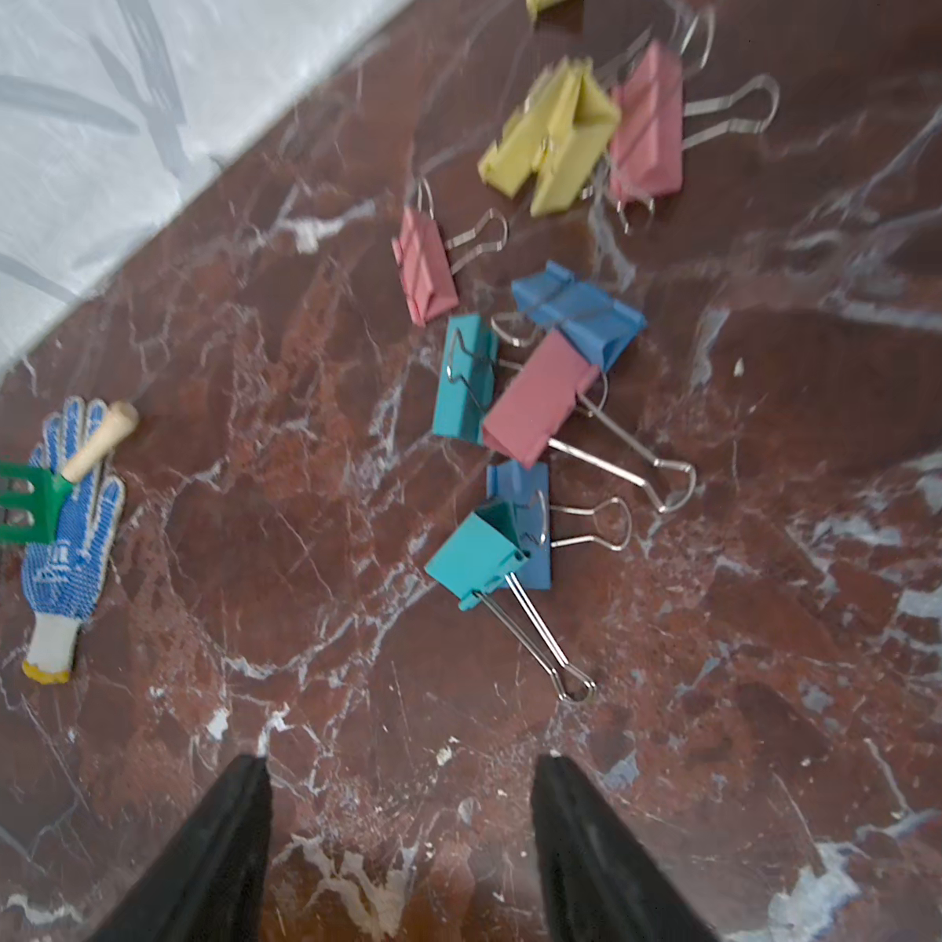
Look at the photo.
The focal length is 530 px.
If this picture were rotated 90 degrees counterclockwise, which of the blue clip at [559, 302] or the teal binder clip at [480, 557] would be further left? the blue clip
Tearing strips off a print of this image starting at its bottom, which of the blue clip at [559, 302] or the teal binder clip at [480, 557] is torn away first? the teal binder clip
